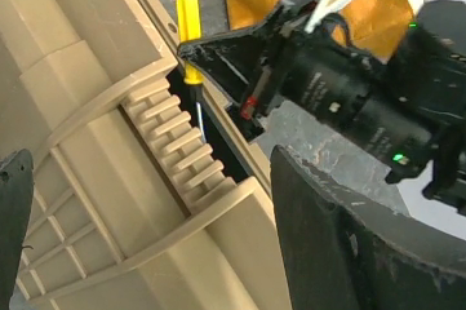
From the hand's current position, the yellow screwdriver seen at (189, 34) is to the right.
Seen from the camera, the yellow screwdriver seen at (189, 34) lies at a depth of 45.1 centimetres.
